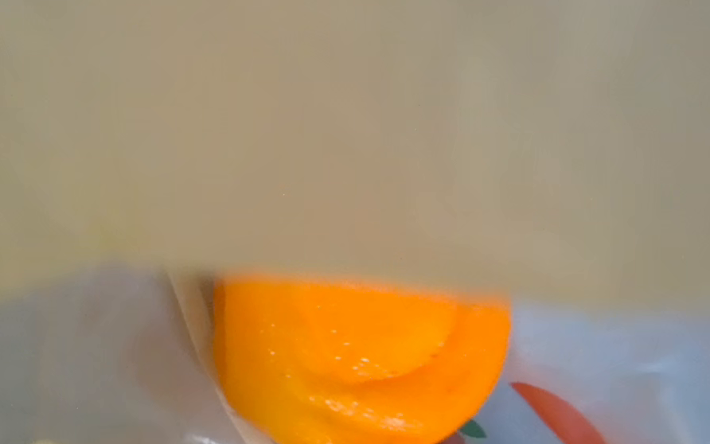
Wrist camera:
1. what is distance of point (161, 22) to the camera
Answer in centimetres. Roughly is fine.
17 cm
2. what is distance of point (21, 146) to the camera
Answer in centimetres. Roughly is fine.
14 cm
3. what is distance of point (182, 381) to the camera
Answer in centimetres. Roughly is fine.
14 cm
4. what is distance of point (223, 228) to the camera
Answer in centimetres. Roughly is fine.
17 cm
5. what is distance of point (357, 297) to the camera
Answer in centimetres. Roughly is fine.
13 cm
